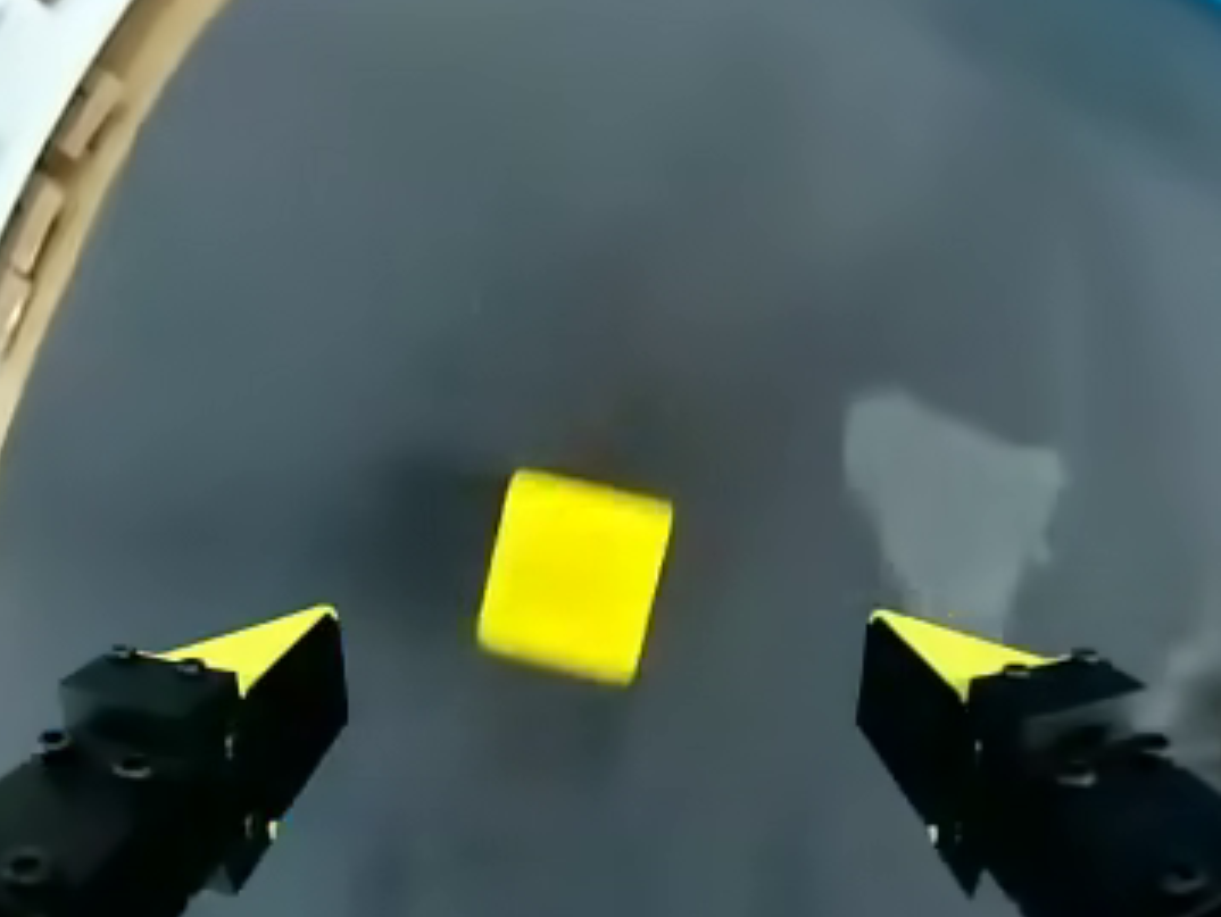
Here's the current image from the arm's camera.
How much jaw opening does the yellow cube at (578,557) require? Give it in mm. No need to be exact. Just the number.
30
